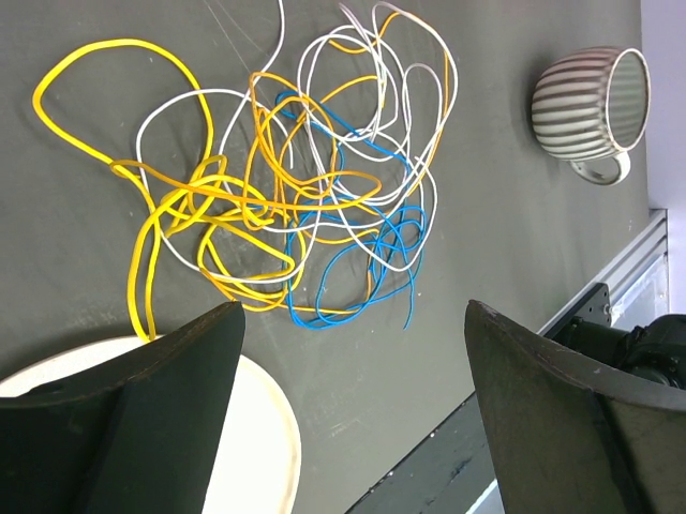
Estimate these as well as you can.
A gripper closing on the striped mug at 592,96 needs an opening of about 111 millimetres.
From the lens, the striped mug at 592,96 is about 349 millimetres away.
